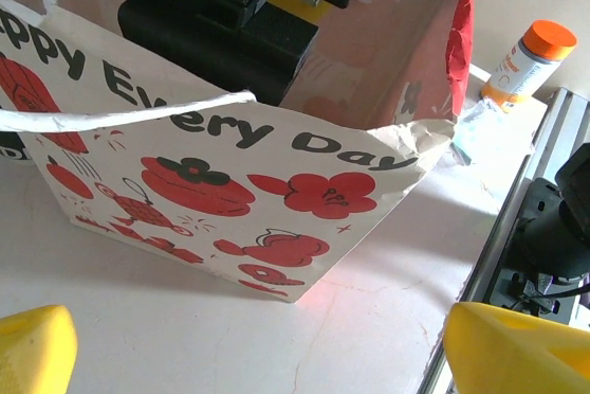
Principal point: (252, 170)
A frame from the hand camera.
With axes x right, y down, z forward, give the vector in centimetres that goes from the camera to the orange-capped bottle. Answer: [33.4, -14.5, 46.3]
